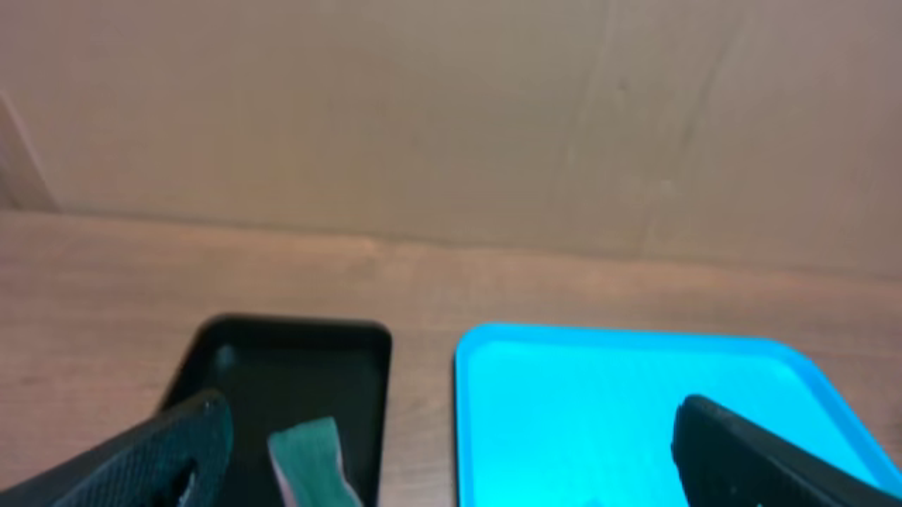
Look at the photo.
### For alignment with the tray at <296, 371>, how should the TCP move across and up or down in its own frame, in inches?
Left 6.1 in and down 9.1 in

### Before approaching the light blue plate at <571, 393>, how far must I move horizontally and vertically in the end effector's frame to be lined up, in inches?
Right 4.8 in and down 10.3 in

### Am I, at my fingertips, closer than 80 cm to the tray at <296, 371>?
Yes

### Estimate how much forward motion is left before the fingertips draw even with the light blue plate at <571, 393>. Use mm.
288 mm

